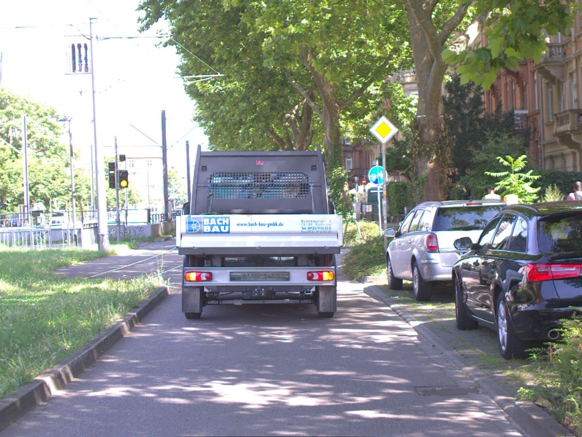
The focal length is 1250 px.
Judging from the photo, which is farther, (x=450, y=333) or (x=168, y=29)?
(x=168, y=29)

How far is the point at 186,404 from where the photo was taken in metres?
9.86

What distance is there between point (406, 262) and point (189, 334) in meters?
6.76

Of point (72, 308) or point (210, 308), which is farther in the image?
point (72, 308)

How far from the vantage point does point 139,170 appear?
52.2 meters

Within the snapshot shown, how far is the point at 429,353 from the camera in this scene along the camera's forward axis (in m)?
13.1

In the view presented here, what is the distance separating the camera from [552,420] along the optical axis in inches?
323

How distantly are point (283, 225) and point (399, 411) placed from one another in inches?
231

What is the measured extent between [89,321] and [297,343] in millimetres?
2754

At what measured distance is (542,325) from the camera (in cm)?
1099

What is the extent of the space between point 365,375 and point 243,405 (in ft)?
6.70

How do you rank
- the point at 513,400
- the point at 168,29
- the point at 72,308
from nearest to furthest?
the point at 513,400
the point at 72,308
the point at 168,29

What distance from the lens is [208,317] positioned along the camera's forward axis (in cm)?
1578

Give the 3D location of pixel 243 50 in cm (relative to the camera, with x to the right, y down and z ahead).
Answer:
(-176, -609, 4559)

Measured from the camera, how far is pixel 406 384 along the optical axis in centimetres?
1094

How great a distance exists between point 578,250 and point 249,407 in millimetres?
3316

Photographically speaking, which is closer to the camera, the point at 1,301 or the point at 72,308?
the point at 72,308

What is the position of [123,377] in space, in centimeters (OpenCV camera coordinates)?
(-154, 145, 1141)

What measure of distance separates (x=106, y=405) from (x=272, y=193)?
808 centimetres

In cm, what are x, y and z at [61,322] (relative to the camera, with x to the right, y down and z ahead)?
(-286, 129, 1548)

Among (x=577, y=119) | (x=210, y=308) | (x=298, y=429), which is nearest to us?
(x=298, y=429)

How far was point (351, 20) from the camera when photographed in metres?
28.7

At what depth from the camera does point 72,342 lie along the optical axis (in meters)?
13.1
